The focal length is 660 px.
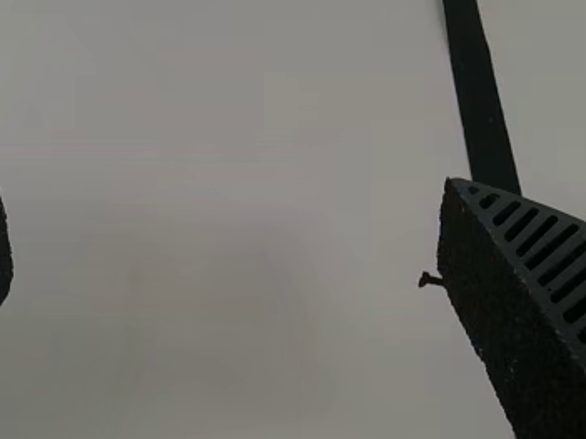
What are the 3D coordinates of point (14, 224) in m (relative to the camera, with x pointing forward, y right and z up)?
(0.318, -0.138, -0.002)

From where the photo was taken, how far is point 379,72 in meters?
0.39

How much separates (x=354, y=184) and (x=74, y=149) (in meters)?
0.15

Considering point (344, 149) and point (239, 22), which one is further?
point (239, 22)

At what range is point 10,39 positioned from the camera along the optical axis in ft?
1.30

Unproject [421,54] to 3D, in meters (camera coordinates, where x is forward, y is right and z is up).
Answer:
(0.399, 0.078, 0.100)

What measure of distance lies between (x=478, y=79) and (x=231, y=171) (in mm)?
158

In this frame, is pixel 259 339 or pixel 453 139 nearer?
pixel 259 339

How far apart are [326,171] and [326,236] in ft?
0.13

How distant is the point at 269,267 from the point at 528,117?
0.17 metres

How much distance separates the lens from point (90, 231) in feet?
1.04

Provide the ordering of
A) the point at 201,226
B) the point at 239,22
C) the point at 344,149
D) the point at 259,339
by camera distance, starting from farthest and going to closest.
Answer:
the point at 239,22, the point at 344,149, the point at 201,226, the point at 259,339

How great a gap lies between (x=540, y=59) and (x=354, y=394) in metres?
0.24

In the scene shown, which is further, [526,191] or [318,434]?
[526,191]

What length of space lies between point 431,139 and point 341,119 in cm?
5.0

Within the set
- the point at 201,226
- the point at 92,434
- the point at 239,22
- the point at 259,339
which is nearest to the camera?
the point at 92,434

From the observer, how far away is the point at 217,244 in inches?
12.44

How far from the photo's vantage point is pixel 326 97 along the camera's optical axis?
1.231 feet

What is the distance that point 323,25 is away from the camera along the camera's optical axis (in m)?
0.41

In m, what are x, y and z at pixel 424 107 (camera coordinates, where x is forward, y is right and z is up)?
(0.373, 0.074, 0.063)

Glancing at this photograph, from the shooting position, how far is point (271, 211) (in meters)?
0.33

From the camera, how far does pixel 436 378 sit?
0.925 feet

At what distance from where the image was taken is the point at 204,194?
332 mm
